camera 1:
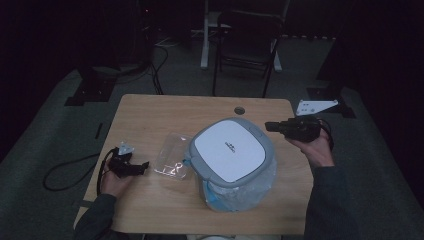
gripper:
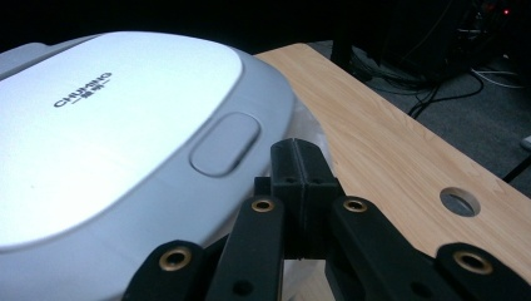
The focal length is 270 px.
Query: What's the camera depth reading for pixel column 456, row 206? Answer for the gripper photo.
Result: Roughly 37.5 centimeters.
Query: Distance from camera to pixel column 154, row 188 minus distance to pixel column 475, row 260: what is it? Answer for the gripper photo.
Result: Roughly 5.1 centimeters.
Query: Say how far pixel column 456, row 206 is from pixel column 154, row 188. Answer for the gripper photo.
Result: Roughly 41.3 centimeters.
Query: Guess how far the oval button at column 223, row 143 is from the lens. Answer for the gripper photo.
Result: Roughly 12.5 centimeters.
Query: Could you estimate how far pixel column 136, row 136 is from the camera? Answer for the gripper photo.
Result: Roughly 13.0 centimeters.
